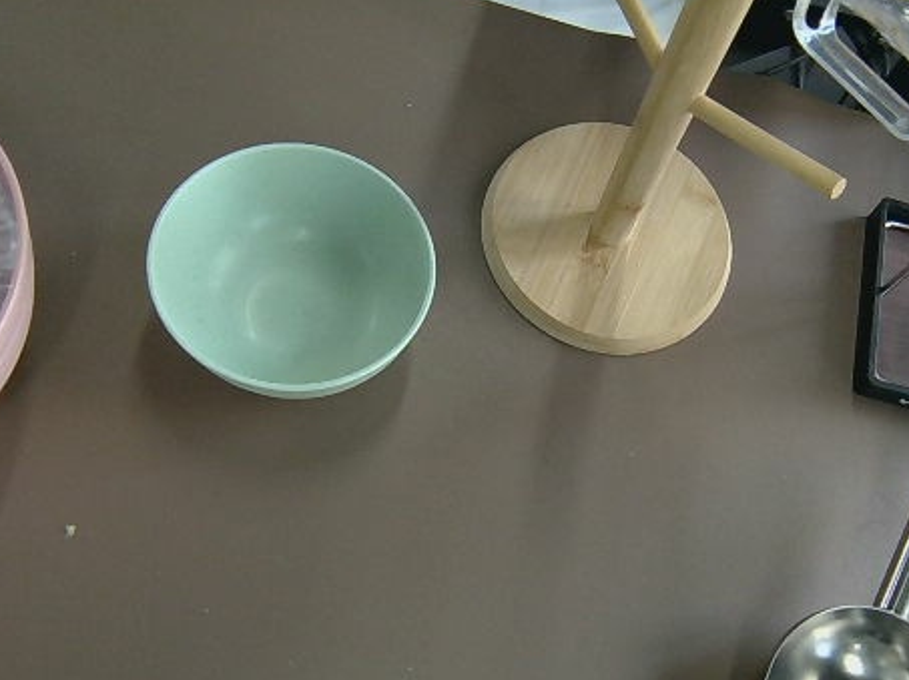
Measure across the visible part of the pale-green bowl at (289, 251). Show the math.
True size ≈ 13.2 cm
Opposite edges: (199, 360), (384, 174)
Apparent size = sqrt((384 - 199)^2 + (360 - 174)^2) = 262 px
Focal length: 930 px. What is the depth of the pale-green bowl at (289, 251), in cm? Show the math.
Depth = focal length * true size / apparent size = 930 * 13.2 / 262 = 46.9 cm
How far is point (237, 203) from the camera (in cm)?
47.2
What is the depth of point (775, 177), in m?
0.592
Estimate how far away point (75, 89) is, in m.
0.517
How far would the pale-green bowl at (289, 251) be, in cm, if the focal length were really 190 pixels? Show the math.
Depth = focal length * true size / apparent size = 190 * 13.2 / 262 = 9.6 cm
